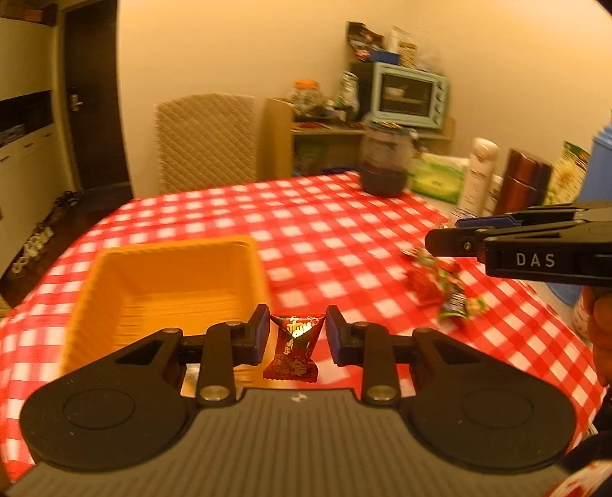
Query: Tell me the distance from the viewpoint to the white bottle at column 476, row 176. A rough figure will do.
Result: 526 millimeters
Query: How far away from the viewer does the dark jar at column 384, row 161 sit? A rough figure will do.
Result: 597 millimeters
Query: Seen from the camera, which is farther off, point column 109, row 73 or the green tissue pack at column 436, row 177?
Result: Point column 109, row 73
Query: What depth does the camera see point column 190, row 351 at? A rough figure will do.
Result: 89 millimeters
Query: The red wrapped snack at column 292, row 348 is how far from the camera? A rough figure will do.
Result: 134 millimeters
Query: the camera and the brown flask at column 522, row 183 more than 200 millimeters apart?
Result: Yes
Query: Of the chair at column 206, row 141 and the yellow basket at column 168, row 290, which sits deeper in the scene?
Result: The chair
